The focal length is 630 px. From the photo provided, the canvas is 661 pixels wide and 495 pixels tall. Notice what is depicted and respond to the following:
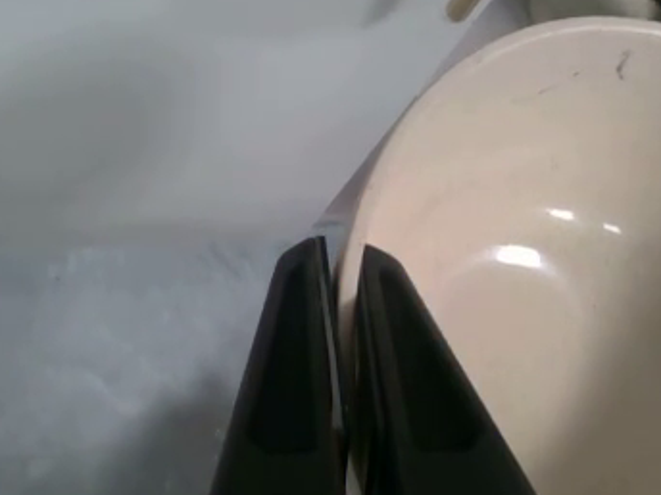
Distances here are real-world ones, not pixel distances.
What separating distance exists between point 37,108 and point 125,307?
41.1cm

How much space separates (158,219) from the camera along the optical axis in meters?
0.663

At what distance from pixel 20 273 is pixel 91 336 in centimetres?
11.4

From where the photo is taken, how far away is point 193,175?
55.0 cm

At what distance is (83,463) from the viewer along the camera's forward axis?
2.351ft

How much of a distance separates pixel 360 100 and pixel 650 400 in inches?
12.45

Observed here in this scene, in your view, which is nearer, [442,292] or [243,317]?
[442,292]

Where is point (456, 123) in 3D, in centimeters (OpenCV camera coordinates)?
(2.9, -2.9, 15.0)

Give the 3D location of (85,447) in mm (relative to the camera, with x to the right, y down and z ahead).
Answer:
(-296, 242, 721)

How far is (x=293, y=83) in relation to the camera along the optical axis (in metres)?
0.412

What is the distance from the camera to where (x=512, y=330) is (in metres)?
0.182

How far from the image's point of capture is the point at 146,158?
0.496 meters

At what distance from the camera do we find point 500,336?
7.12 inches

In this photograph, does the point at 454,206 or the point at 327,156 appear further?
the point at 327,156

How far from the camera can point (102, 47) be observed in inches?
13.40

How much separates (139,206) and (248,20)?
320mm

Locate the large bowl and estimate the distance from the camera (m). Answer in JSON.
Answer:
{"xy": [640, 325], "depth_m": 0.188}
